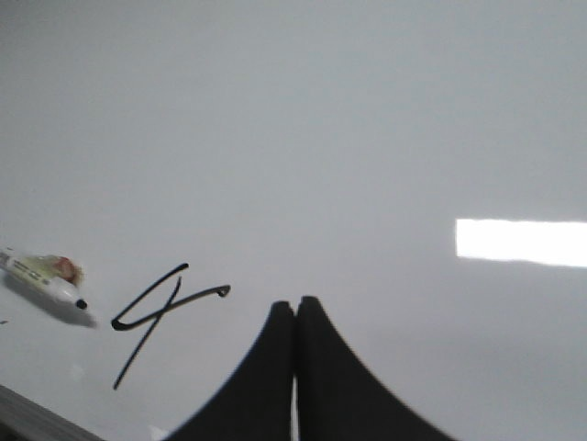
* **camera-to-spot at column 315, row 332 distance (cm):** 9.4
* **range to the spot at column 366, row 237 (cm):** 25.9
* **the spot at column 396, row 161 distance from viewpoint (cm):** 27.6
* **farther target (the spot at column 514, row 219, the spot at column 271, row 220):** spot at column 271, row 220
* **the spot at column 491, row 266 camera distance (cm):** 22.6
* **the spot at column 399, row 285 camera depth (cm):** 23.8
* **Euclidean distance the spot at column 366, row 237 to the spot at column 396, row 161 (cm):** 5.3
